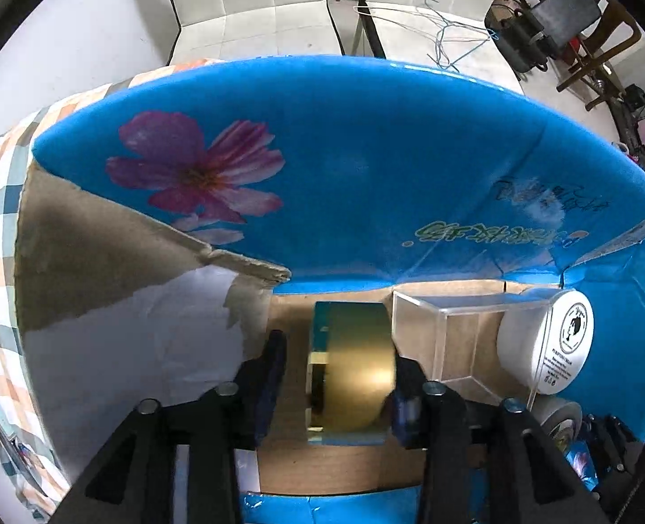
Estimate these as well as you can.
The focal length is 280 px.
Q: Camera-to-point 294,423 range (cm)? Leave out the unit.
A: 14.2
Q: Point to a blue milk carton box. Answer not visible if you can't see it.
A: 370,162
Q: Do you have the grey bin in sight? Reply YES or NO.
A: NO
Q: What's the distance from my viewpoint to the gold-sided tin (cm)? Leave out the unit. Answer not visible if you can't see it.
A: 8.9
Q: How far is point 533,268 away from point 314,266 (cm)? Leave out the unit.
A: 14.3
